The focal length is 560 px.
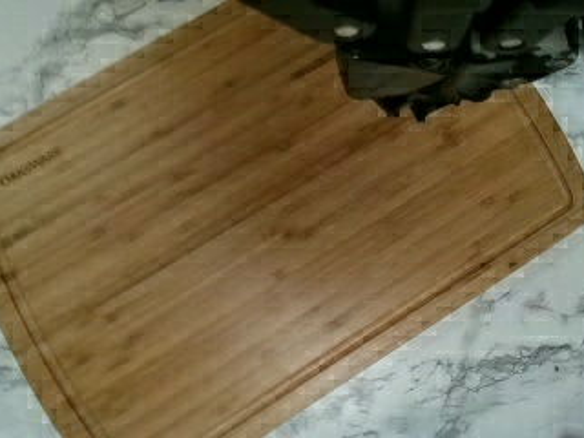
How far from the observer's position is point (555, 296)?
0.409m

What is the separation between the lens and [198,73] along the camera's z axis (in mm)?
437

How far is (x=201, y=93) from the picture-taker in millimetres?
434

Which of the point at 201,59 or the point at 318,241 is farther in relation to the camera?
the point at 201,59

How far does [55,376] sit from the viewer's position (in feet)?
1.309

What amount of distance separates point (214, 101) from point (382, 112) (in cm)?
12.9

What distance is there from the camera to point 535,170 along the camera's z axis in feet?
1.373

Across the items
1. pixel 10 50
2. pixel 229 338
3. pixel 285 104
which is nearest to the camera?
pixel 229 338

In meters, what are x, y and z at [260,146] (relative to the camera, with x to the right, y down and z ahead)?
(-0.024, -0.054, 0.424)

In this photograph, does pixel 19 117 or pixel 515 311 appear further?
pixel 19 117

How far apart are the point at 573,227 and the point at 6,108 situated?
0.446 metres

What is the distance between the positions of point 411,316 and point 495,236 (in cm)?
8.6

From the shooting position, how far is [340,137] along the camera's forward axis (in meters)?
0.424

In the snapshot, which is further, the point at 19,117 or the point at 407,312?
the point at 19,117

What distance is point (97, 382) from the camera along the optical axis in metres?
0.397

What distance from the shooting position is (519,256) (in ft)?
1.345

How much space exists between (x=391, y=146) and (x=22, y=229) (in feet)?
0.916

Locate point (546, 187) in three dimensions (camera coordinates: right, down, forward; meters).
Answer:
(0.190, -0.024, 0.417)

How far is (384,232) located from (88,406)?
0.240 metres

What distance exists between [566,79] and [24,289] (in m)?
0.443

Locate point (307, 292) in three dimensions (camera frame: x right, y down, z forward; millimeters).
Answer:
(11, 53, 403)

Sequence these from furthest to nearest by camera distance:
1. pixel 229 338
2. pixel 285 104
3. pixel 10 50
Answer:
pixel 10 50, pixel 285 104, pixel 229 338

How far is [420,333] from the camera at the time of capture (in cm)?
40.2
